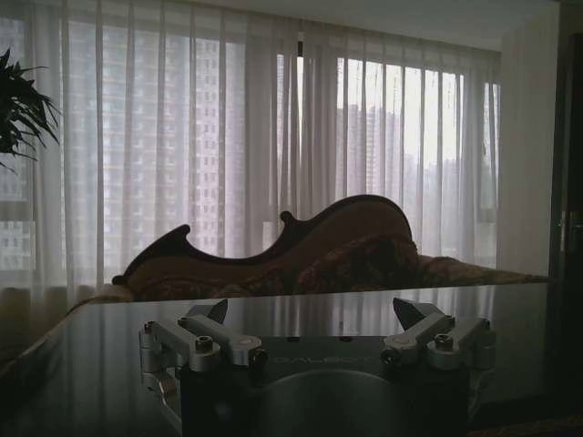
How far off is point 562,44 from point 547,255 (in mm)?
1254

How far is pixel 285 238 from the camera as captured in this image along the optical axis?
6.635 ft

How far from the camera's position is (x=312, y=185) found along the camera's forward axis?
269.7 centimetres

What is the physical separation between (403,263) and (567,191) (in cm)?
108.2

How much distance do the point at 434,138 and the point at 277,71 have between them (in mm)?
1403

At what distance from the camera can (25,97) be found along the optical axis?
163.6cm

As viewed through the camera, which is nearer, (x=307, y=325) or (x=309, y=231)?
(x=307, y=325)

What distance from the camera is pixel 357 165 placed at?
9.141 ft

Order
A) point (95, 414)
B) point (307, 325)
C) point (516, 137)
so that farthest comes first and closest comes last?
point (516, 137)
point (307, 325)
point (95, 414)

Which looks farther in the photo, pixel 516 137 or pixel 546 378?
pixel 516 137

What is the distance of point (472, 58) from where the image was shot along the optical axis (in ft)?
10.013

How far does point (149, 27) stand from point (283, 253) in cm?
173.1

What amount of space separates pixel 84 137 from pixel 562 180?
2.907 metres

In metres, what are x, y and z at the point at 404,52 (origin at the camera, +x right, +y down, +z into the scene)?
(0.908, -1.366, 2.873)

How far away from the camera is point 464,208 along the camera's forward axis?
307.6 cm

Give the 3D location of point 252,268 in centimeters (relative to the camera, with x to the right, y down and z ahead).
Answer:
(-20.9, 24.5, 191.1)

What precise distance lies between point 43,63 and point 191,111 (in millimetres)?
912

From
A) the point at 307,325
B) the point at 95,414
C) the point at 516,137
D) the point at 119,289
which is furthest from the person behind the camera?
the point at 516,137

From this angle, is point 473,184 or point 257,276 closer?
point 257,276

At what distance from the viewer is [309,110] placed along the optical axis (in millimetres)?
2676

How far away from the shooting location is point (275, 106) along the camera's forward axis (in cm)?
259.1

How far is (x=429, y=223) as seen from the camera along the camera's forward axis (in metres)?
2.973

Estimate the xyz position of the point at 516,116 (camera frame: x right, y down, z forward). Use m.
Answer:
(1.506, -0.709, 2.383)
